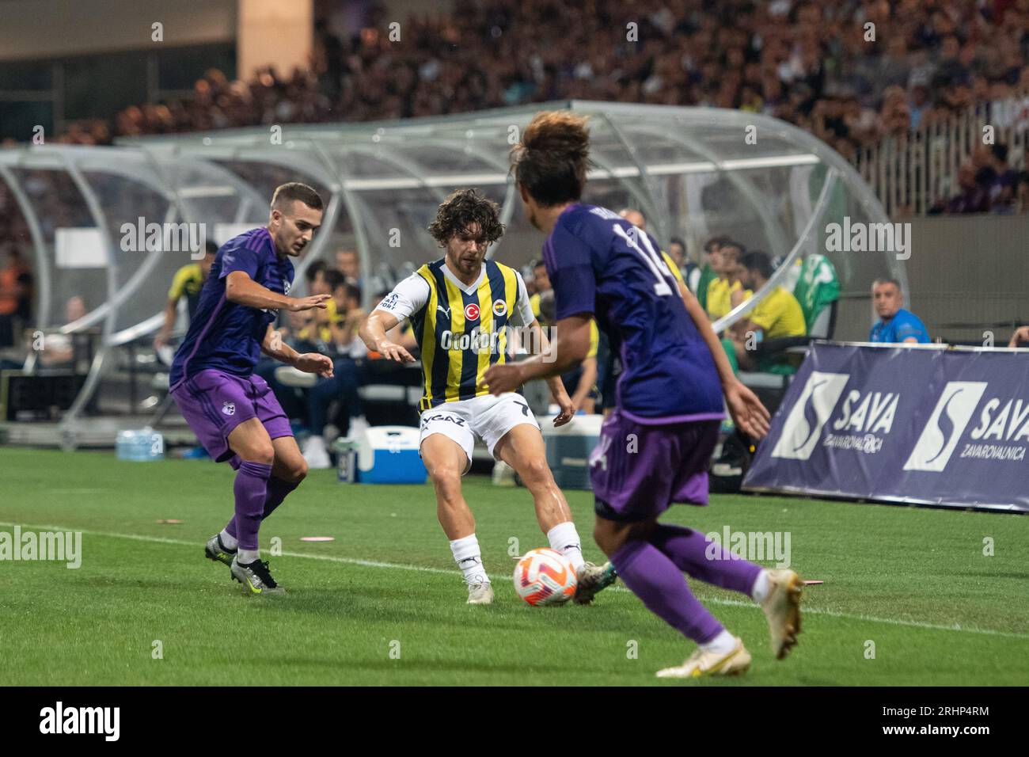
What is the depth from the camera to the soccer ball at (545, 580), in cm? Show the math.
Opposite edges: (512, 578), (577, 578)
Actual size across the line of sight ≈ 29.8 cm
Size in the image = 577 − 512 = 65 px
Focal length ≈ 1670 px
Depth = focal length × actual size / size in the image = 1670 × 29.8 / 65 = 765.6 cm
